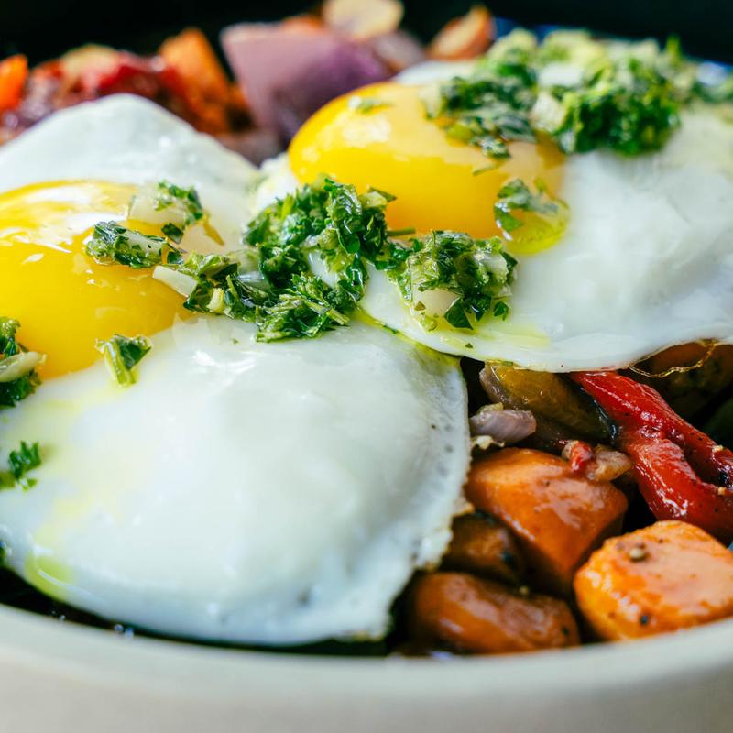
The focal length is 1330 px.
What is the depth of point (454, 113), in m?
0.227
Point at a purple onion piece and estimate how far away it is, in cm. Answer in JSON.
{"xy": [503, 424], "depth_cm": 18.9}
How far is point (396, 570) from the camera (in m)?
0.168
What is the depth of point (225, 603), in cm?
16.5
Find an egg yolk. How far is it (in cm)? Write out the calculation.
Position in the image: (415, 161)
Opposite edges: (300, 130), (554, 194)
Apparent size = sqrt((554 - 300)**2 + (194 - 130)**2) = 262 px
True size ~ 4.3 cm
Distance = focal length * true size / apparent size = 1330 * 4.3 / 262 = 21.8 cm
